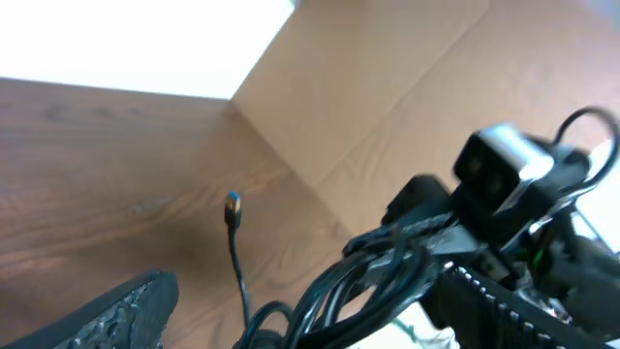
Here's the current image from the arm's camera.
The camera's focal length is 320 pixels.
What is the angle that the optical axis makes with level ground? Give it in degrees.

Roughly 23 deg.

